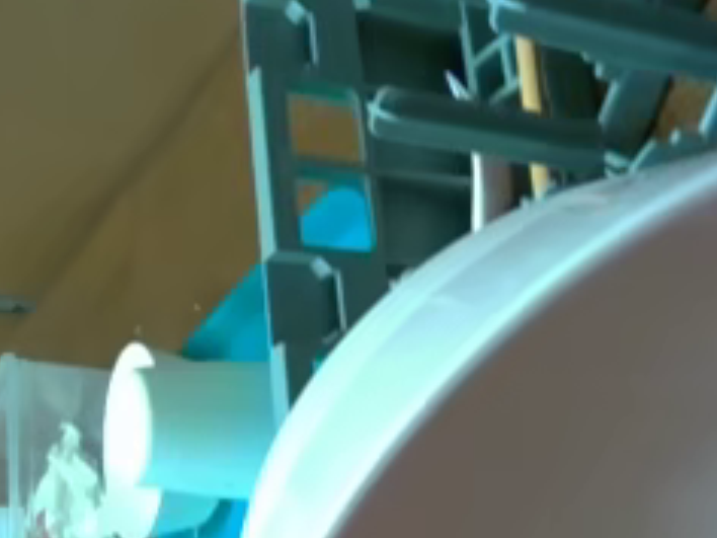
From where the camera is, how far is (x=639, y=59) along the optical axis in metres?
0.26

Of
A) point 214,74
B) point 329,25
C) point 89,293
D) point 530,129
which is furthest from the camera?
point 89,293

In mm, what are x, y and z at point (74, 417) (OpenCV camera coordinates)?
(-216, 113, 723)

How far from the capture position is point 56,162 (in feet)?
2.49

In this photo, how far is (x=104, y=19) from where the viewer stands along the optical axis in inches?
22.80

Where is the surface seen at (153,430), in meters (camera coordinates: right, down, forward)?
(-0.095, 0.074, 0.445)

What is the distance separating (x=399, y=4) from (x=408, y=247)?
3.58 inches

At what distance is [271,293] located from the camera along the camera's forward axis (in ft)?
1.00

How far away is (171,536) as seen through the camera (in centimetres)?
60.8

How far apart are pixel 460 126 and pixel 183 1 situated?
1.088 ft

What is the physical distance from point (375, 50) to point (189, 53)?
29.4 cm

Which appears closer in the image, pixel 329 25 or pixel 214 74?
pixel 329 25

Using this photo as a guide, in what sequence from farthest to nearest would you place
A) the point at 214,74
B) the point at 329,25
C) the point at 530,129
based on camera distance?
the point at 214,74, the point at 329,25, the point at 530,129

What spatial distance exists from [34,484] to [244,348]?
336 millimetres

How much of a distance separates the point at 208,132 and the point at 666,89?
0.37 meters

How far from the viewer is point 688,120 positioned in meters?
0.30

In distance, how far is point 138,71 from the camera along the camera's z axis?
0.64 metres

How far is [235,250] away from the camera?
0.58 metres

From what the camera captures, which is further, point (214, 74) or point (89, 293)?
point (89, 293)

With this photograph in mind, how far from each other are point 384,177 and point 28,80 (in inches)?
14.89

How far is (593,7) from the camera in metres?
0.24

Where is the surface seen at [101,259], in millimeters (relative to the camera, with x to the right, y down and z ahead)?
(-218, -8, 822)
